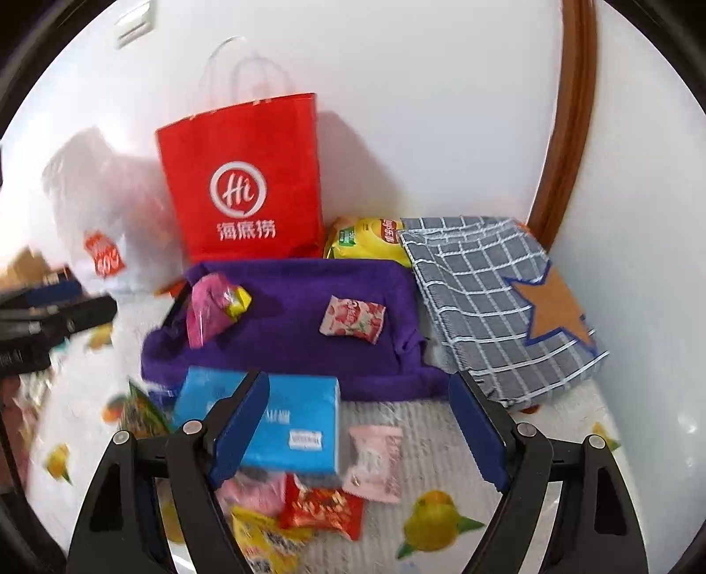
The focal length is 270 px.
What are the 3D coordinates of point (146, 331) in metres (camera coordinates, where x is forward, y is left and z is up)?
(0.331, 0.335, -0.048)

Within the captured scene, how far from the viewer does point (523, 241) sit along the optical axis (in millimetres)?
404

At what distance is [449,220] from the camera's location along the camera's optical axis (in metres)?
0.45

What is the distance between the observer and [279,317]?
360 millimetres

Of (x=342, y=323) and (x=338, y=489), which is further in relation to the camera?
(x=342, y=323)

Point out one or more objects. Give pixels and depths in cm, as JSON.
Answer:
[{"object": "purple cloth", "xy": [300, 327], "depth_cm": 34.8}, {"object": "orange star", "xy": [554, 307], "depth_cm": 34.0}, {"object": "red paper bag", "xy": [244, 186], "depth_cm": 32.5}, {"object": "yellow chip bag", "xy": [366, 238], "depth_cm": 43.8}, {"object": "blue box", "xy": [291, 429], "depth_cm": 19.7}, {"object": "fruit-print tablecloth", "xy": [441, 525], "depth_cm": 17.8}]

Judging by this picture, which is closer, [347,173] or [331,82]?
[331,82]

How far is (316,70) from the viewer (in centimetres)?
30.2

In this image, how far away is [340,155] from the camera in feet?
1.36

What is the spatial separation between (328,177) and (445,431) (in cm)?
42.4

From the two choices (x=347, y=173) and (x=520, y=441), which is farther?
(x=347, y=173)

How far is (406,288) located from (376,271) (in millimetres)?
61

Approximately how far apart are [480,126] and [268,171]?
0.37 m

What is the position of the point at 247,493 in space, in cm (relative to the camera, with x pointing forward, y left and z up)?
(17.8, 9.6, -16.8)

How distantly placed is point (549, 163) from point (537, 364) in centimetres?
42.2

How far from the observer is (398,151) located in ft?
1.36

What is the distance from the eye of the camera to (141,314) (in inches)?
13.99

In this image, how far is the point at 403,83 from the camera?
32.7 cm
